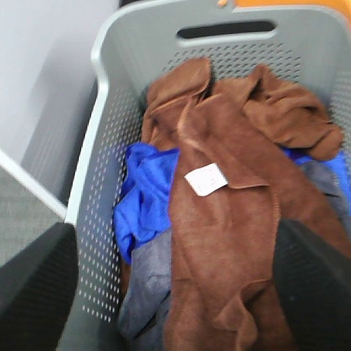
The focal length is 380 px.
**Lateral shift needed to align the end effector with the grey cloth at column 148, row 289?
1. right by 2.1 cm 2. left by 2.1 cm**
2.

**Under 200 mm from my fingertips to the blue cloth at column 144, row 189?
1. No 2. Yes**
1.

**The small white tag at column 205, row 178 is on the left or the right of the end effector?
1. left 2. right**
2.

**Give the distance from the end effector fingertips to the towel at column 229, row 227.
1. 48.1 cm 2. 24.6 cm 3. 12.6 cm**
2.

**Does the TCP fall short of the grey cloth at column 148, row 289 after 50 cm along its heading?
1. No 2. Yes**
1.

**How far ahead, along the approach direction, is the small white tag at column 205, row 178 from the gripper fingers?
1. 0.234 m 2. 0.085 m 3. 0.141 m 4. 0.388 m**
1.

